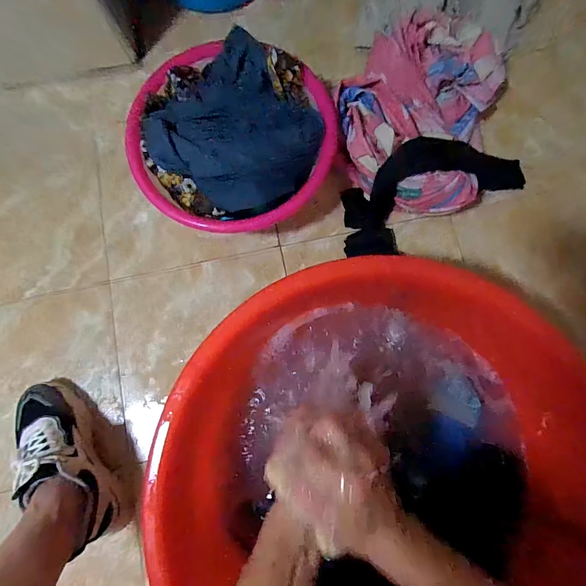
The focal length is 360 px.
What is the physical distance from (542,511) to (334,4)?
0.90m

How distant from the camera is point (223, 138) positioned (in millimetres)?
519

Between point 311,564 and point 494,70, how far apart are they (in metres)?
0.75

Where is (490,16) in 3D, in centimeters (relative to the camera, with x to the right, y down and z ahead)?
(37.6, -52.7, 68.4)

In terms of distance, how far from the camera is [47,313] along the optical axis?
0.59 m

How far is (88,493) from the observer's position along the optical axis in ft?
1.52

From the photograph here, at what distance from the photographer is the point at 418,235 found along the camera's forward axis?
24.38 inches

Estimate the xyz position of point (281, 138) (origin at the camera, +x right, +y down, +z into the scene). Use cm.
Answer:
(-1.7, -22.4, 52.2)

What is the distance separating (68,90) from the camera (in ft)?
2.19

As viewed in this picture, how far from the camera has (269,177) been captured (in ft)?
1.73

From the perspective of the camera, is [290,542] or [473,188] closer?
[290,542]

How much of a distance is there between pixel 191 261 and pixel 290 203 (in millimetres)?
199

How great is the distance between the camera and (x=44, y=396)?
1.728 feet

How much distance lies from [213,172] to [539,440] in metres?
0.59

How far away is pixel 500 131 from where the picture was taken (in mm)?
681

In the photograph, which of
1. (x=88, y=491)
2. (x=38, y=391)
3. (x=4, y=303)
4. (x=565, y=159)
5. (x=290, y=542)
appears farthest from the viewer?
(x=565, y=159)

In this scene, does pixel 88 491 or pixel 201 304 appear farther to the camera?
pixel 201 304

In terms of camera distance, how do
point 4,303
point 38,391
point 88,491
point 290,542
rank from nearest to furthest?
1. point 290,542
2. point 88,491
3. point 38,391
4. point 4,303

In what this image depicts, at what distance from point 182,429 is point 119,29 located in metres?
0.70

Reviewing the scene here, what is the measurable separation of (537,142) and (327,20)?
0.46m

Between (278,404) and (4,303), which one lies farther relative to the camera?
(4,303)

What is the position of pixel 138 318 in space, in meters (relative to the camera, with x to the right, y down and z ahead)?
(-0.252, 0.042, 0.587)

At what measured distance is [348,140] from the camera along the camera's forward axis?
0.57 m
